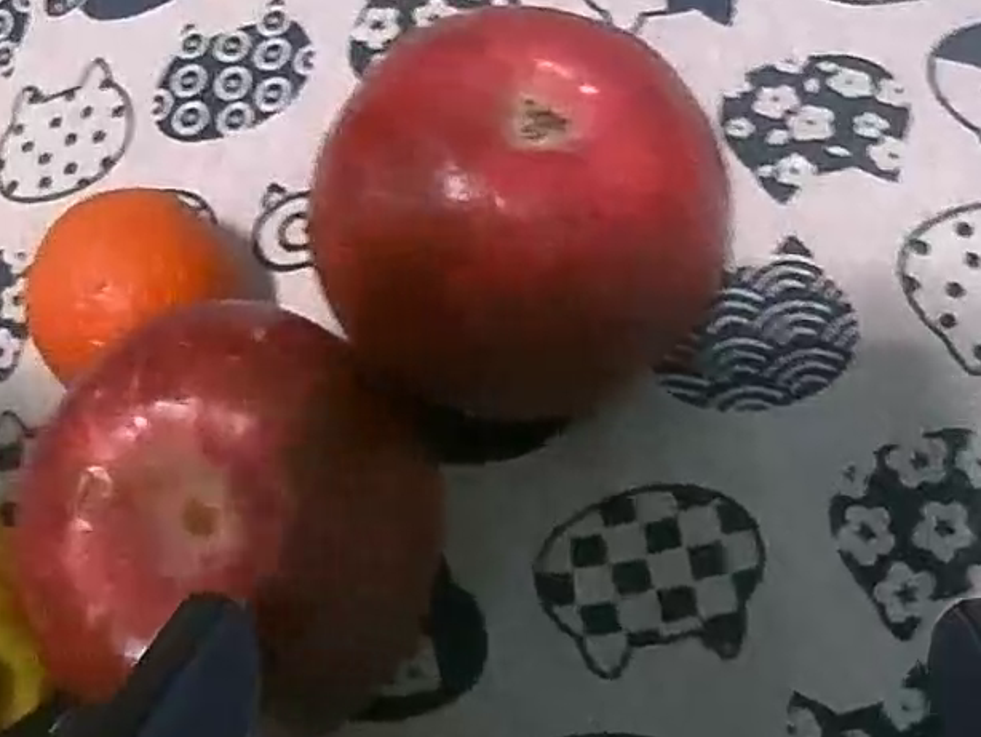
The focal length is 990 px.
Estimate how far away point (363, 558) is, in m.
0.134
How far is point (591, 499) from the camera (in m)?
0.182
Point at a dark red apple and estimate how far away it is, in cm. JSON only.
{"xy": [516, 202], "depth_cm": 13.9}
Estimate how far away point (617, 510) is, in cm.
18.0
